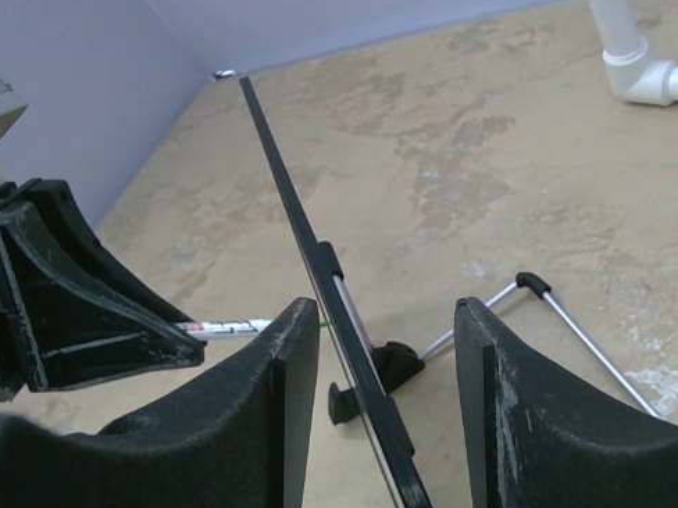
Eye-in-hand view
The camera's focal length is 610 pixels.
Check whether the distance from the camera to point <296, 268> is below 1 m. Yes.
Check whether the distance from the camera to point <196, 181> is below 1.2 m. Yes.
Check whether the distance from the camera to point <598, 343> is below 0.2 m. No.
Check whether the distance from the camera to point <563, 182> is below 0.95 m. Yes.
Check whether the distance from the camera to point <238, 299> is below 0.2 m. No.
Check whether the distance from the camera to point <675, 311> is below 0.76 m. Yes.
